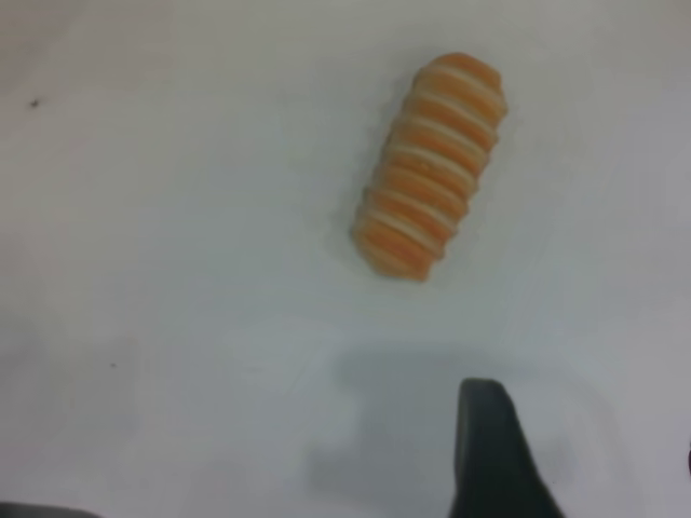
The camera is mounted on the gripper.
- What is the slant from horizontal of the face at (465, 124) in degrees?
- 10°
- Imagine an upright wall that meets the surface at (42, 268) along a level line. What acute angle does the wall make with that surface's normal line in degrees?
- 0°
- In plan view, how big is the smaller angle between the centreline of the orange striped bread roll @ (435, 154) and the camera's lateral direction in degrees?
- 67°
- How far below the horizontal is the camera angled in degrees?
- 80°
